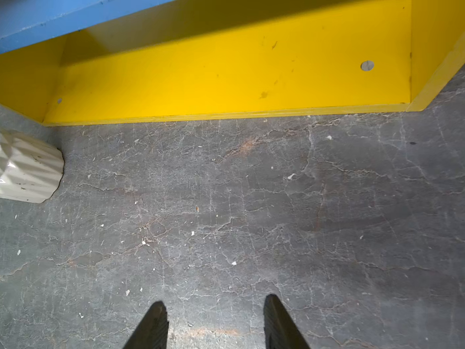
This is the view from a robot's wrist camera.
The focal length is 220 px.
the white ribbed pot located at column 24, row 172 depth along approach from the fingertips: 21.3 centimetres
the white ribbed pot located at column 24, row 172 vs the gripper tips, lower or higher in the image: higher
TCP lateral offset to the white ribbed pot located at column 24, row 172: left by 25.1 centimetres
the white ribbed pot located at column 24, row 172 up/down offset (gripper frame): down by 2.4 centimetres
